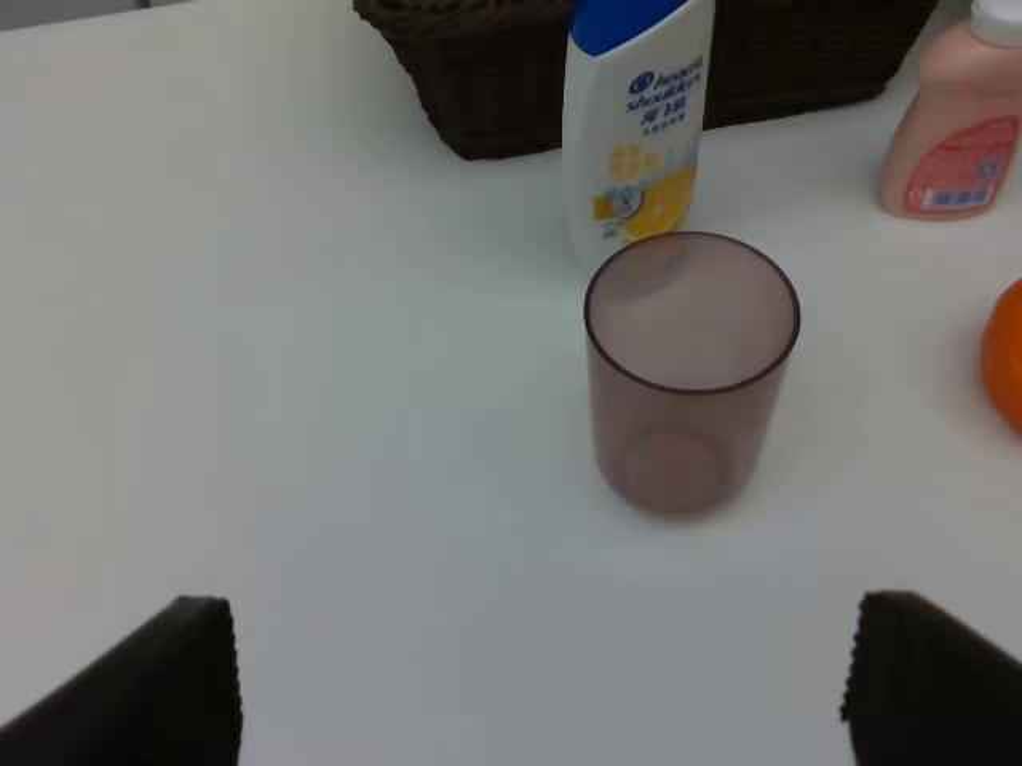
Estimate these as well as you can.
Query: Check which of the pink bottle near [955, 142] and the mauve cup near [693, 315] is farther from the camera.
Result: pink bottle
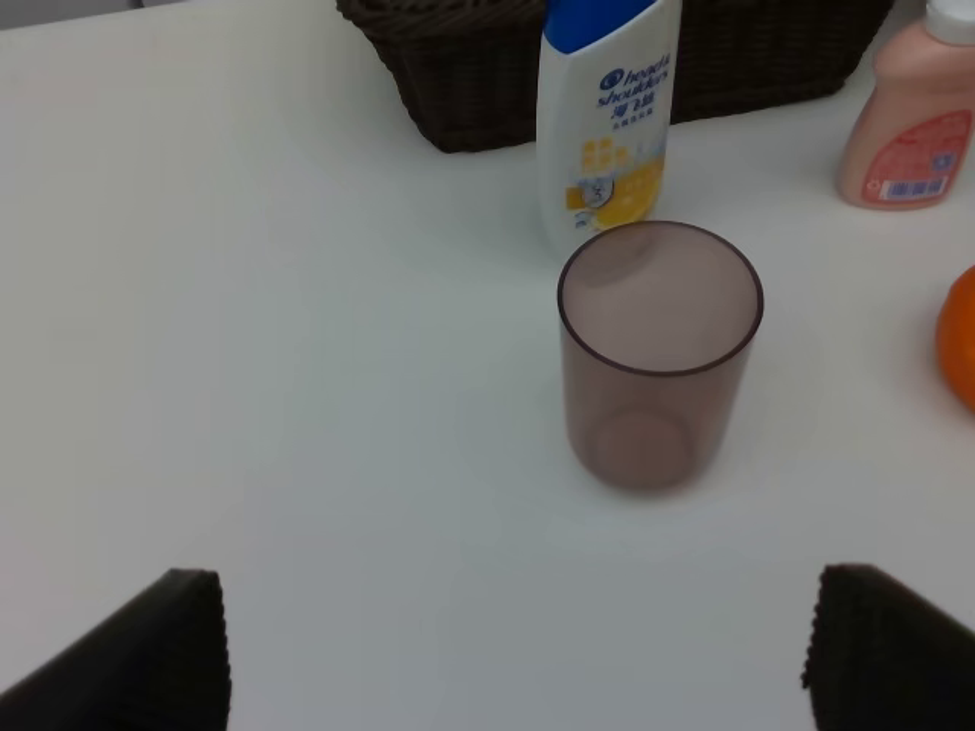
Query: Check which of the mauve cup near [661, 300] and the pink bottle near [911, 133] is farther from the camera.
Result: pink bottle
